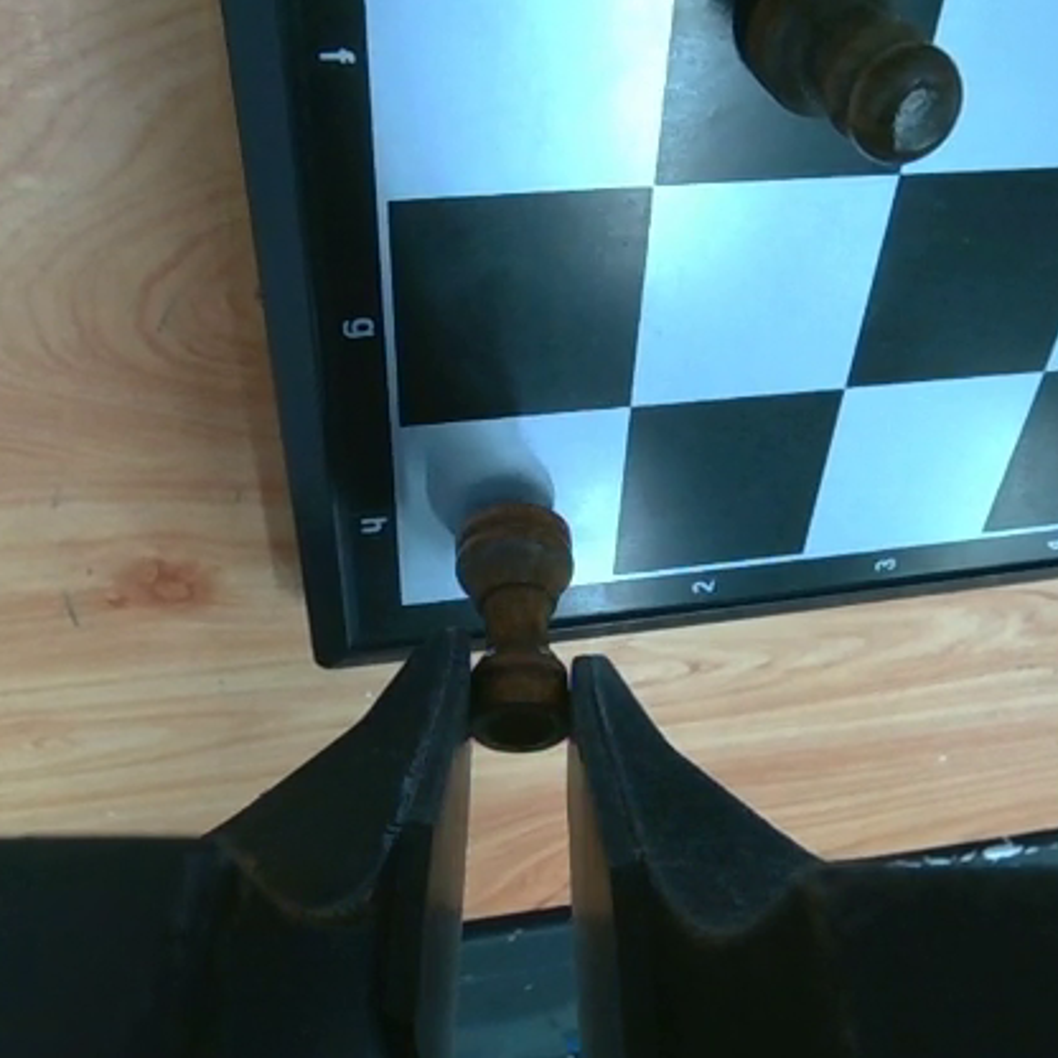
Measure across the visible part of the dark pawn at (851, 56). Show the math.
Real size ≈ 1.3 cm
Opposite edges: (797, 111), (894, 14)
Apparent size = √((894 − 797)² + (111 − 14)²) = 137 px
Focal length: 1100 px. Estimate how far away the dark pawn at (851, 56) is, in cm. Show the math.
Distance from the camera = focal length × real size / apparent size = 1100 × 1.3 / 137 = 10.4 cm
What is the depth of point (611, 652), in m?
0.208
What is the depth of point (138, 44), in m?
0.124
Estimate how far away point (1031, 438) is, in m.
0.170
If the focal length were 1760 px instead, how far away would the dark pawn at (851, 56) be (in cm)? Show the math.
Distance from the camera = focal length × real size / apparent size = 1760 × 1.3 / 137 = 16.7 cm
